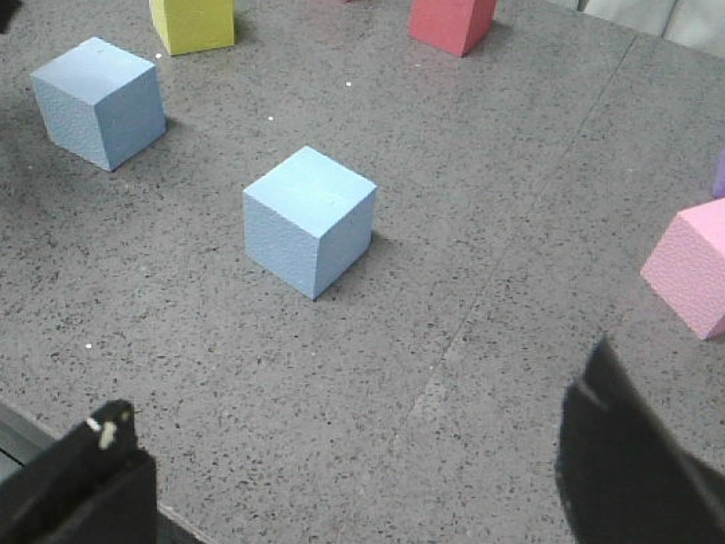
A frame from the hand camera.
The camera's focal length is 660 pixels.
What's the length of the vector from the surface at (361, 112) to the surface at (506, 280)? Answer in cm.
Looks like 20.0 cm.
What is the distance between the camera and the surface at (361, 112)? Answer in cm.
Depth: 55.2 cm.
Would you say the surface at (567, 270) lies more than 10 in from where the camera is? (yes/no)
yes
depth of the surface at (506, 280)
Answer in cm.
Close to 44.6 cm.
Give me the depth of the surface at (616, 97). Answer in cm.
Roughly 60.2 cm from the viewpoint.
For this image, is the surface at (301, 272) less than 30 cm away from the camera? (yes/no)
no
